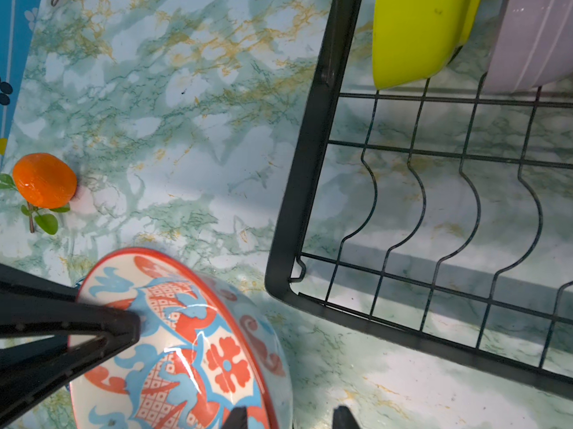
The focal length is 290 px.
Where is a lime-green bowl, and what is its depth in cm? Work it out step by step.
Pixel: (413, 38)
Edges: (372, 43), (464, 43)
Apparent size = 464 − 372 = 92 px
True size ≈ 5.6 cm
Distance = focal length × true size / apparent size = 290 × 5.6 / 92 = 17.7 cm
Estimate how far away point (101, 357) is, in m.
0.144
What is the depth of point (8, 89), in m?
0.480
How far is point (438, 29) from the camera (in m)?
0.170
